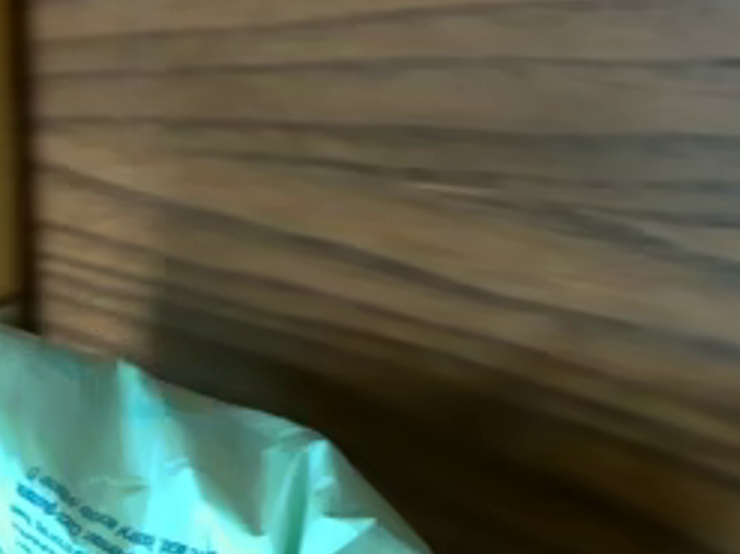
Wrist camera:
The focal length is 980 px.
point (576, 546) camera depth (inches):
5
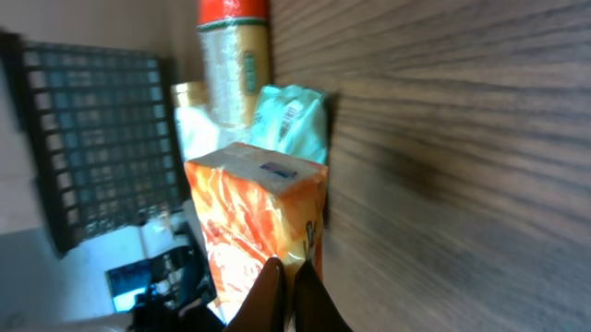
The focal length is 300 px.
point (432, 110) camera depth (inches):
5
